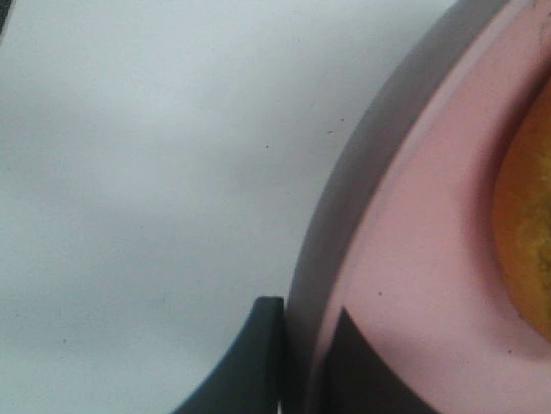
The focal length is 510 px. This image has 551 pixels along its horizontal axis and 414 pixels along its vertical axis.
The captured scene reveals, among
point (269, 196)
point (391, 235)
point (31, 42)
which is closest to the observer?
point (391, 235)

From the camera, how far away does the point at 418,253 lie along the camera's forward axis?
0.390 feet

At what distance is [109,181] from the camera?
205mm

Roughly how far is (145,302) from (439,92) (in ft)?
0.614

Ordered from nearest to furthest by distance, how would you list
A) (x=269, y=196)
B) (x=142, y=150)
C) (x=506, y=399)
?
1. (x=506, y=399)
2. (x=142, y=150)
3. (x=269, y=196)

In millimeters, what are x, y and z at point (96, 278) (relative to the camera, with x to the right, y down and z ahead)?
(-76, 30, 220)

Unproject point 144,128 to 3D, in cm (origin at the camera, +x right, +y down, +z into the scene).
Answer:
(-5.1, -3.1, 20.2)

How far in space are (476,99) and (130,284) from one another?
0.554ft

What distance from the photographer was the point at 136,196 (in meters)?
0.212

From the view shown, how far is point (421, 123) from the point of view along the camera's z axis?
0.078m

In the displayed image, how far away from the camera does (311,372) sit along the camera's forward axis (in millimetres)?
90

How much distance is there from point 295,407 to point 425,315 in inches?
1.93

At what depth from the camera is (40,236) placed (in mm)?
204

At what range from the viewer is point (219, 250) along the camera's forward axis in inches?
9.32

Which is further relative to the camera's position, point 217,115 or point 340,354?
point 217,115

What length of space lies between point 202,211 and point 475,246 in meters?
0.128

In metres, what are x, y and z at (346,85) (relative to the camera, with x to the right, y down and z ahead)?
(0.032, -0.054, 0.225)

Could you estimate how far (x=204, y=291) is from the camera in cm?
24.3

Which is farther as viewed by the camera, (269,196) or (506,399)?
(269,196)

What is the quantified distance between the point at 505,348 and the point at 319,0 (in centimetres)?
14.6

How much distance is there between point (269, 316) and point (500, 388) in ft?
0.274

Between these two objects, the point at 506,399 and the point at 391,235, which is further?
the point at 506,399

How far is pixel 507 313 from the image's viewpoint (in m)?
0.140
